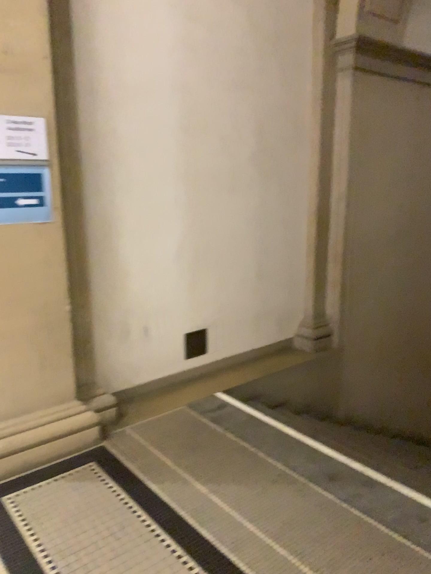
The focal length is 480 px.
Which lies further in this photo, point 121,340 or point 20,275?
point 121,340

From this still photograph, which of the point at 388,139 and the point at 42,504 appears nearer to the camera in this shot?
the point at 42,504

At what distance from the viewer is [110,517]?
220cm

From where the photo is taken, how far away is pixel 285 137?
12.9ft

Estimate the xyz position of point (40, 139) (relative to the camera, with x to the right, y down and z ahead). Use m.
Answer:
(-0.90, -0.75, 2.46)

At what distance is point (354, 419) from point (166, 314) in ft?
7.99

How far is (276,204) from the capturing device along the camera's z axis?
3.99 metres

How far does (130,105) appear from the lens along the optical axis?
3.02 meters

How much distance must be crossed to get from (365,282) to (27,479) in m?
3.33

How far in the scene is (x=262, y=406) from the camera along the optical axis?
3.74 meters

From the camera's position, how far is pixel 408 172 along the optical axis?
14.6 ft

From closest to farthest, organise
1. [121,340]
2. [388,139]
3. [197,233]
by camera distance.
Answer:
[121,340] < [197,233] < [388,139]

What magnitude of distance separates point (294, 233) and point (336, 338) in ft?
3.43

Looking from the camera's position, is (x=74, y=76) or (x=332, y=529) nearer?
(x=332, y=529)

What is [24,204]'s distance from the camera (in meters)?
2.43

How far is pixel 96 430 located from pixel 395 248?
10.5ft

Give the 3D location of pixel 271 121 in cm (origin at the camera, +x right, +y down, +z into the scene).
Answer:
(44, -130, 380)

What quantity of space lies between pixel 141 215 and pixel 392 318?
2858 millimetres

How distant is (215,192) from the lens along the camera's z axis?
3.57 m

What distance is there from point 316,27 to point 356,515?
350 centimetres

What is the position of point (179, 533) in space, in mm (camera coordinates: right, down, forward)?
(-160, 1078, 2088)

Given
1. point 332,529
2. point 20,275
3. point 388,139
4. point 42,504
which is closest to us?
point 332,529

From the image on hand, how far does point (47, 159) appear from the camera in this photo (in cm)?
250
